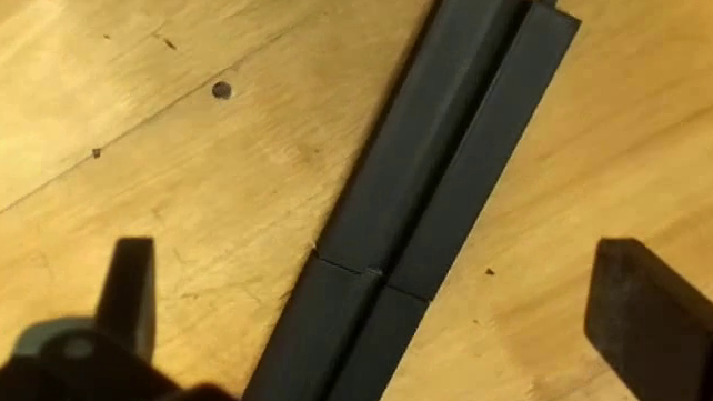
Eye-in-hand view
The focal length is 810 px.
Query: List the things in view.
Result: A long black grooved object, a wooden surface and dark gripper fingers at the lower left and right edges are in view.
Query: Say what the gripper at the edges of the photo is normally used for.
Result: Grasping and holding objects
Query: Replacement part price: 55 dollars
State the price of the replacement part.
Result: 55 dollars
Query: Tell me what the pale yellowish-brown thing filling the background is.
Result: It is a wooden surface with visible grain and a few dark marks.
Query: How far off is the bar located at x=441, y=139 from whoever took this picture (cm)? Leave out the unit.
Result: 41.1
